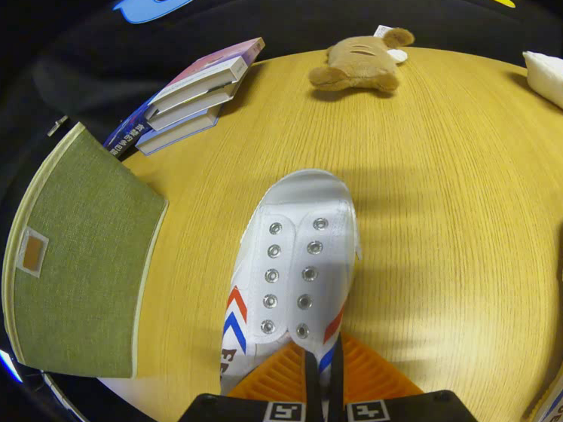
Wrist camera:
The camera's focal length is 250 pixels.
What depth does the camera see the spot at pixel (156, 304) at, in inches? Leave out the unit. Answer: 9.1
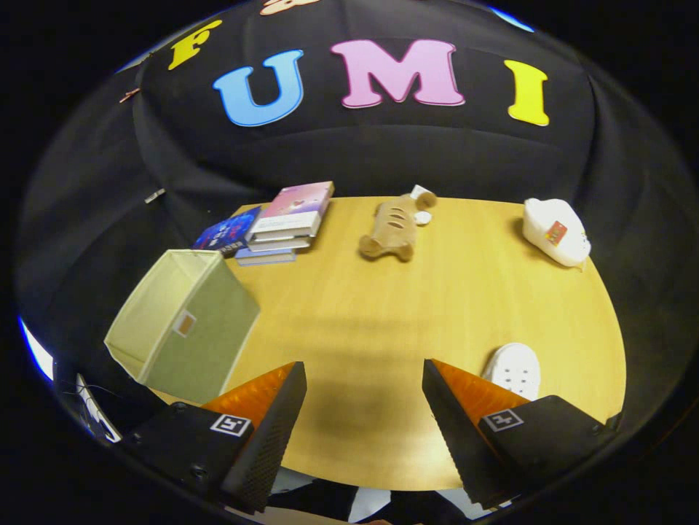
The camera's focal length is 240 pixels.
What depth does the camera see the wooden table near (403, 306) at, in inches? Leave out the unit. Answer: 16.0
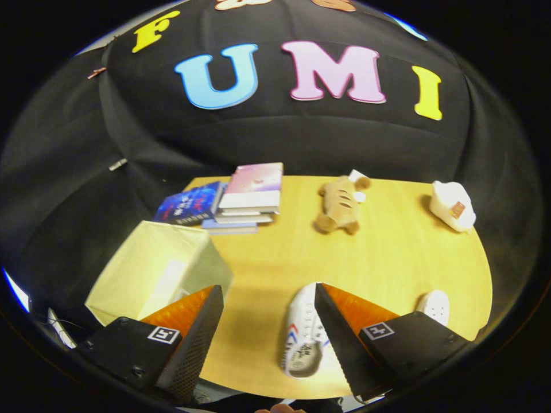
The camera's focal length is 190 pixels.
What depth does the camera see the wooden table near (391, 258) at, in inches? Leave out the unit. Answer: 14.9
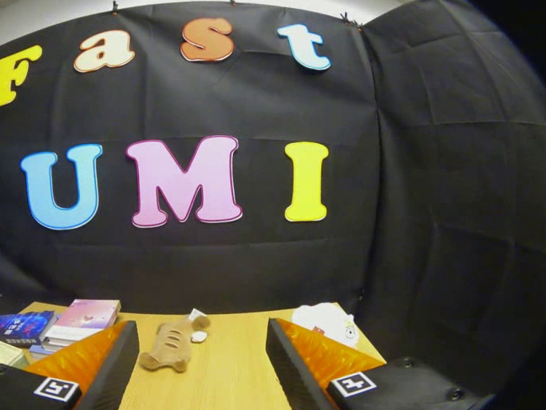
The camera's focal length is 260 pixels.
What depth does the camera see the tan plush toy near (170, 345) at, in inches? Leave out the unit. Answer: 19.7
